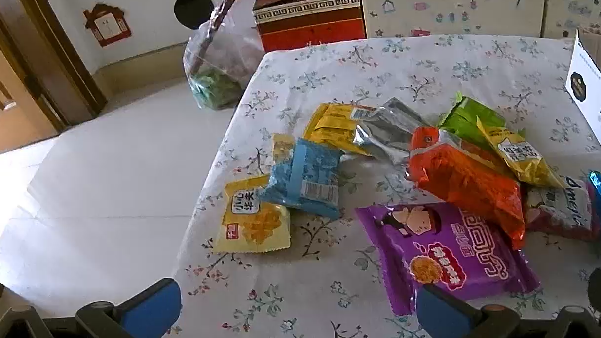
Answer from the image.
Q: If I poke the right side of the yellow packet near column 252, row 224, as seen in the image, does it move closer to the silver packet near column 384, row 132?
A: No
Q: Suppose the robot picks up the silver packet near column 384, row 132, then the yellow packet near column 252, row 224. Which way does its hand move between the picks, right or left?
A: Left
